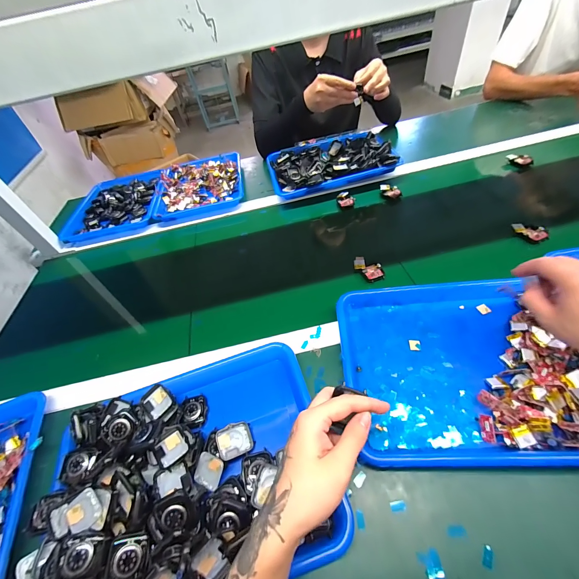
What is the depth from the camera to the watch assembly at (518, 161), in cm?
70.0
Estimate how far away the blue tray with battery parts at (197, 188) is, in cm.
85.0
